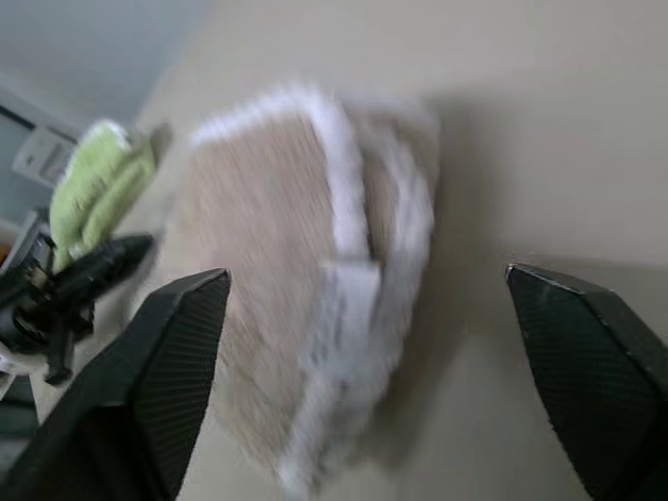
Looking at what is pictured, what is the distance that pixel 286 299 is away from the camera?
117mm

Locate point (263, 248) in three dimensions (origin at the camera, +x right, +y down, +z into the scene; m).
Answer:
(-0.020, 0.000, 0.126)

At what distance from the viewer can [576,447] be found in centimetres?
7.2

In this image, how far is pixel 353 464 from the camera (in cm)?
11.8

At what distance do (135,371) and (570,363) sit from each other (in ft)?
0.238

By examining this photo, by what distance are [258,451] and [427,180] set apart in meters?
0.089

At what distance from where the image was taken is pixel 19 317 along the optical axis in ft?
0.826

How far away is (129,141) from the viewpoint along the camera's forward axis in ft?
1.389

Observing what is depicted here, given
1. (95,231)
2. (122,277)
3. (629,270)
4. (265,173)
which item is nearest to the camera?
(629,270)

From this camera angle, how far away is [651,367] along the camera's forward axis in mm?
58

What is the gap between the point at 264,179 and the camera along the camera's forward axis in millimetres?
128

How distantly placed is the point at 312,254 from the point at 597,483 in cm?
7.7

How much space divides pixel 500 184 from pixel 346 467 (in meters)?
0.094

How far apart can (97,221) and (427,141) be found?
0.416 m

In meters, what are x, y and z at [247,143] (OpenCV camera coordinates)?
(-0.027, -0.034, 0.134)

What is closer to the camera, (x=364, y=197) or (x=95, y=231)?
(x=364, y=197)

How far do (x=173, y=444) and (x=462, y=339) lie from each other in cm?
7.3

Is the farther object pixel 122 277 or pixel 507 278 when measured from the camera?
pixel 122 277

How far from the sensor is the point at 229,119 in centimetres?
14.7

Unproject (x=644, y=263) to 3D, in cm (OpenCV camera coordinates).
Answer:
(7.0, 0.3, 9.1)

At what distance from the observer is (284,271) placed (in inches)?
4.71

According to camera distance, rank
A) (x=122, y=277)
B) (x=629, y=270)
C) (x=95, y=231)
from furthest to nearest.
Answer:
(x=95, y=231) > (x=122, y=277) > (x=629, y=270)
